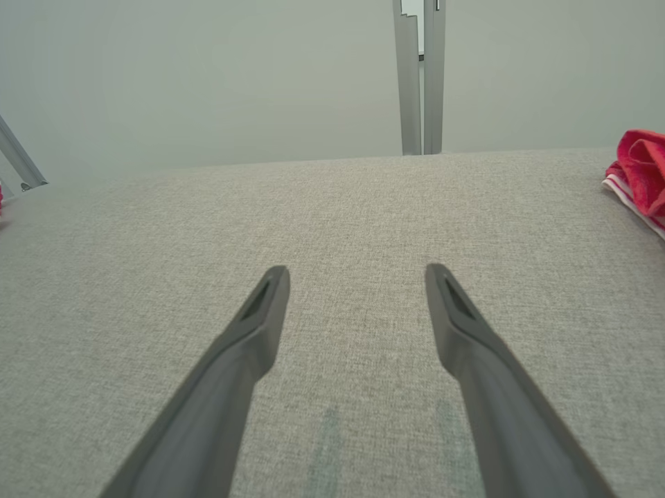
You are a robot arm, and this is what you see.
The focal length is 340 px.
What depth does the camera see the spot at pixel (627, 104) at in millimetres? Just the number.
509
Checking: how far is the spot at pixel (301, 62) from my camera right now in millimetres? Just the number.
598
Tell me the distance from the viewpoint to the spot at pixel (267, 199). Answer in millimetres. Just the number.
310
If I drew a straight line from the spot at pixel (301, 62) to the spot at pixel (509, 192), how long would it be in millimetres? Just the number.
484
